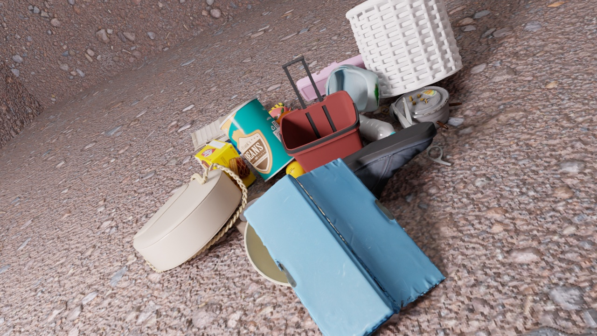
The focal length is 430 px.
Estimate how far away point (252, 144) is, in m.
0.825
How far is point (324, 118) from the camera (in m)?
0.715
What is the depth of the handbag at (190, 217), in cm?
81.7
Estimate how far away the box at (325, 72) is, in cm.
112.1
